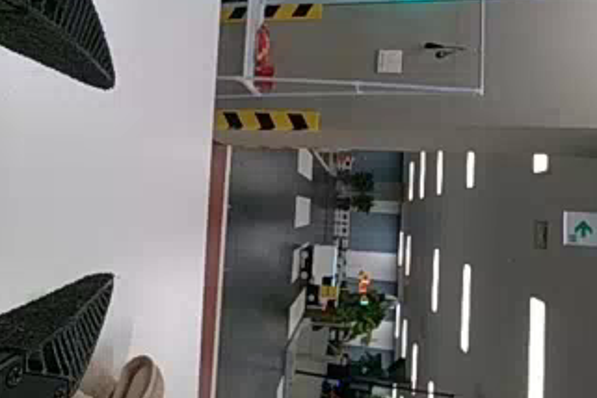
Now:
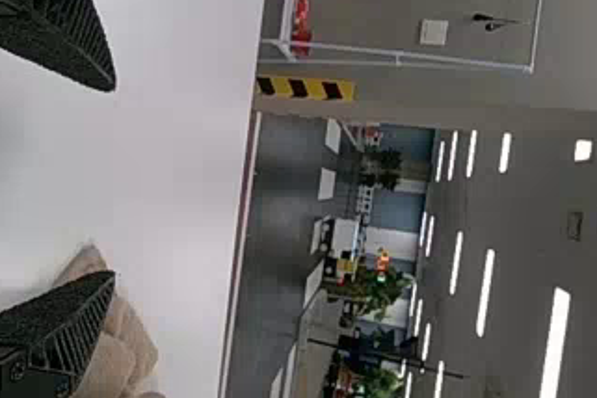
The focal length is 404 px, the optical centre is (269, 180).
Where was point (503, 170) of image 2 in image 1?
[470, 185]
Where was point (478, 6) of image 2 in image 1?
[428, 36]
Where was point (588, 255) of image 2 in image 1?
[557, 263]
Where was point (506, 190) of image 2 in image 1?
[475, 205]
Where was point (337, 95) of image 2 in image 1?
[303, 126]
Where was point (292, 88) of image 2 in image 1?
[259, 121]
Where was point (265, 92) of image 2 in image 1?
[233, 126]
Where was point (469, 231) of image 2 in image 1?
[445, 247]
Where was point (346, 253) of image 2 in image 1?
[327, 279]
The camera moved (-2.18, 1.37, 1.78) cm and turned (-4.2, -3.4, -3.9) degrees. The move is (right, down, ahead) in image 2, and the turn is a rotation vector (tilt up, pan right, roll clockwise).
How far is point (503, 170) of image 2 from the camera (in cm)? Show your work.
Same point in image 1: (470, 185)
Lens distortion: small
Without the rotation = (470, 185) rotated by (4.2, 3.4, 3.9) degrees = (501, 170)
Disparity in x = 501 - 503 = -2 px, too small to triangulate
Depth by eye ~ 599.5 cm
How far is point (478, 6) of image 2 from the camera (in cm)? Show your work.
Same point in image 1: (428, 36)
Lens distortion: small
Without the rotation = (428, 36) rotated by (4.2, 3.4, 3.9) degrees = (473, 10)
Disparity in x = 473 - 478 = -5 px, too small to triangulate
Depth by eye ~ 199.3 cm
